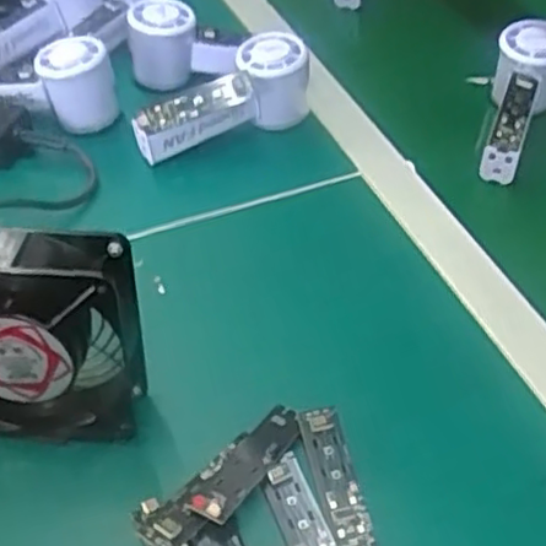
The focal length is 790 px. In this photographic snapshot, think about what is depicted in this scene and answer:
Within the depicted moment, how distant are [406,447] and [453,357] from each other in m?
0.08

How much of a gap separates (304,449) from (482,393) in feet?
0.41

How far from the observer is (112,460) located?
44.6 centimetres

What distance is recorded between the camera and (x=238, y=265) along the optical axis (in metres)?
0.56

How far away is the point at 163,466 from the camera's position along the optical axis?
438mm

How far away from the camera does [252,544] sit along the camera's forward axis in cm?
40.4

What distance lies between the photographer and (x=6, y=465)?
1.468 ft

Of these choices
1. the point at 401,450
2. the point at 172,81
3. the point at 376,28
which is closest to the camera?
the point at 401,450

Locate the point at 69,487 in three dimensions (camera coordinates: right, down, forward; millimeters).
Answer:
(-115, 121, 437)

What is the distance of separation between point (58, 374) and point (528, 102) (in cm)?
43.6

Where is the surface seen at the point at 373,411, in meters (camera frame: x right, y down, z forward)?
(0.062, 0.085, 0.478)

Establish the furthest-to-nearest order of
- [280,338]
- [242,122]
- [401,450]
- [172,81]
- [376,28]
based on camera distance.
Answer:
[376,28] > [172,81] > [242,122] > [280,338] > [401,450]

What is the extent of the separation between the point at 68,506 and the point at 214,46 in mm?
435

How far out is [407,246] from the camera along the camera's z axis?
1.892 ft

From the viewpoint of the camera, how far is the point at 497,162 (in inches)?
24.42

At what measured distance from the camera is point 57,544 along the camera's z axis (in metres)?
0.41

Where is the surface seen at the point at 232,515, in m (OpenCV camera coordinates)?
(-0.022, 0.130, 0.413)

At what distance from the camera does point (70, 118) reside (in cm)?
69.5

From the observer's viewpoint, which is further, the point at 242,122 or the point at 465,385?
the point at 242,122

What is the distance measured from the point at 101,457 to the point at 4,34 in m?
0.45

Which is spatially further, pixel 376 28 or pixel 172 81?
pixel 376 28

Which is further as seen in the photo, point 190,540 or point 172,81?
point 172,81

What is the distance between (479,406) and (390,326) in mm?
82
